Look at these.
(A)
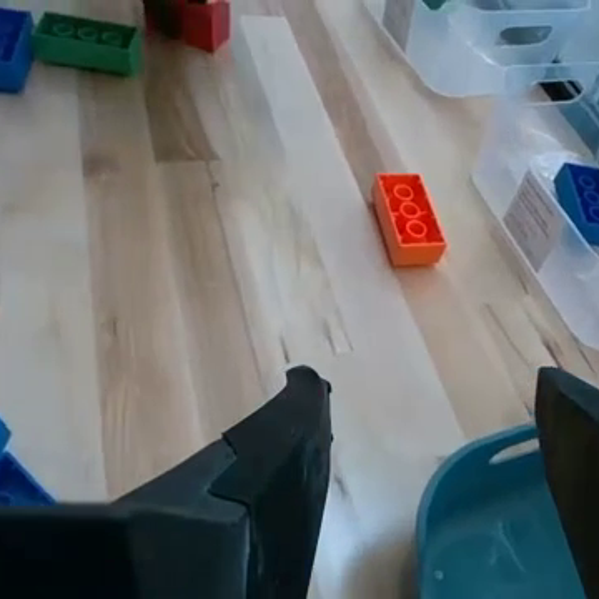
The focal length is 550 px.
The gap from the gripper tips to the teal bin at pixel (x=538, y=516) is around 19.6 cm.
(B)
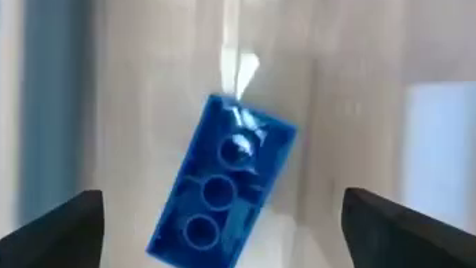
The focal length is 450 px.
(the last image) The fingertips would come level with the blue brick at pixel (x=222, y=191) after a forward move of 4.6 cm.
